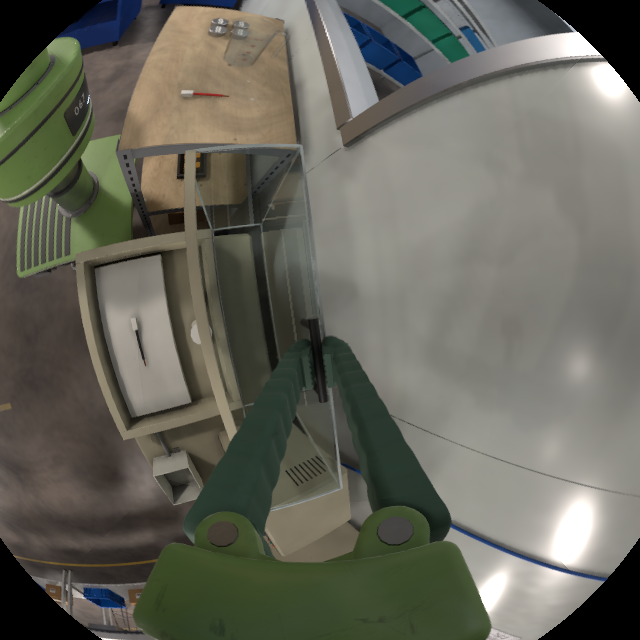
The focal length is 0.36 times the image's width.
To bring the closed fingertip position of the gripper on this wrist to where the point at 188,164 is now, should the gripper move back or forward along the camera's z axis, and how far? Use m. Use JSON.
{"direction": "back", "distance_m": 0.059}

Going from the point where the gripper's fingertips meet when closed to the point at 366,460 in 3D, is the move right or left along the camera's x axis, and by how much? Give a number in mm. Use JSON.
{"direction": "right", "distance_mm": 20}

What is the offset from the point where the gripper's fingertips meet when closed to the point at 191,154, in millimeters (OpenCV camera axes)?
(-130, -208, -60)

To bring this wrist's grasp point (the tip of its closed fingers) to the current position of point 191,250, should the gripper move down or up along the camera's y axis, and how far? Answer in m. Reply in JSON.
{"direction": "up", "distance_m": 0.104}

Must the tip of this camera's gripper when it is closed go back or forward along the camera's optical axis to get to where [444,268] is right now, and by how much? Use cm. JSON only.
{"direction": "forward", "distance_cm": 8.2}

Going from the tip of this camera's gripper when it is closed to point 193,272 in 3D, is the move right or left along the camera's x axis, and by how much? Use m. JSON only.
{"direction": "left", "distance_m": 0.117}

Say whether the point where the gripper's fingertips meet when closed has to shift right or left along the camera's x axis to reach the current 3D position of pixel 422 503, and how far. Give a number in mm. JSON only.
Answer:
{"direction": "right", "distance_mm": 31}

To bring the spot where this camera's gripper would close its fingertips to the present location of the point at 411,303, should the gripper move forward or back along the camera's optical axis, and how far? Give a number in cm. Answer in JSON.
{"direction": "forward", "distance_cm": 14.9}

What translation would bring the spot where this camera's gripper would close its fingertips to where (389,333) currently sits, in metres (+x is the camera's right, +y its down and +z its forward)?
(0.135, -0.013, 0.205)

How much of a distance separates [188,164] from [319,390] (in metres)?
0.267

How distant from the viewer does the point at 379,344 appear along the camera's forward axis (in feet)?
1.522

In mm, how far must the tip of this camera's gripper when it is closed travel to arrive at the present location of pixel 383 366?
276

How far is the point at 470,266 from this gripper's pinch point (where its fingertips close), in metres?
0.247

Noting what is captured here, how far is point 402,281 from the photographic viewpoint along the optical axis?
386mm

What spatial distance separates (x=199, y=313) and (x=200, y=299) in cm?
1.3

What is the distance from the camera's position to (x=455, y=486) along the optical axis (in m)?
0.333

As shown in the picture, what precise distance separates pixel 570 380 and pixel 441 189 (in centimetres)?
32.7

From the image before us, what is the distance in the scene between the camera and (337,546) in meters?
0.607

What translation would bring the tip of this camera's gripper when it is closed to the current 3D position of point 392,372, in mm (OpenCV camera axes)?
(148, 67, 216)

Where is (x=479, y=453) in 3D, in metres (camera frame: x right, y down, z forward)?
(0.277, 0.232, 0.292)
